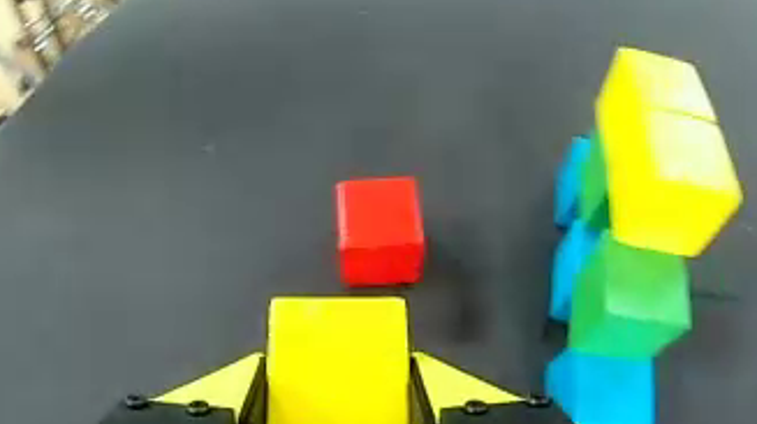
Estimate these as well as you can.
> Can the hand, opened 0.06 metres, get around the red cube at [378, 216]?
yes
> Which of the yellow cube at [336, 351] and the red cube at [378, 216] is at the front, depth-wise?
the yellow cube
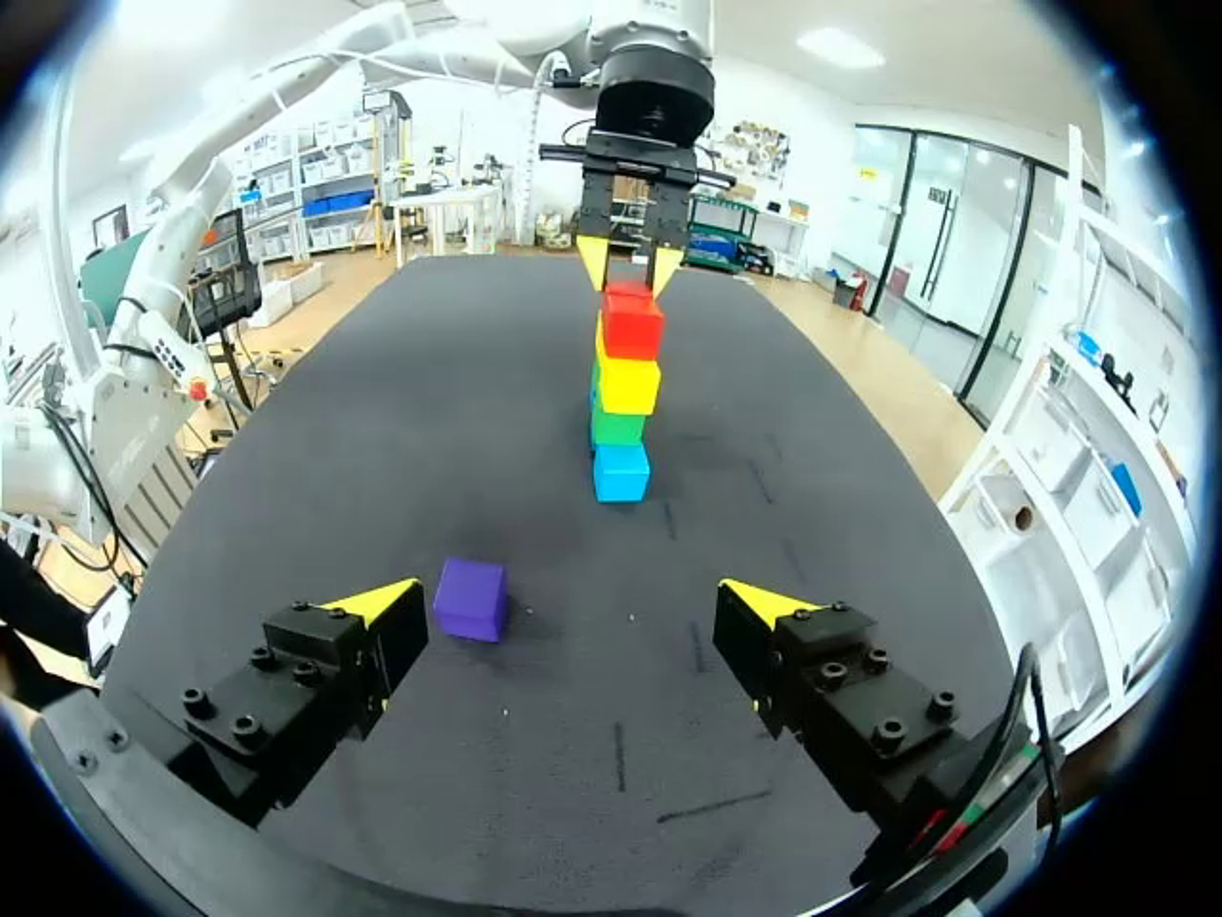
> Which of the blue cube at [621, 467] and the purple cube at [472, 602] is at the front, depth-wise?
the purple cube
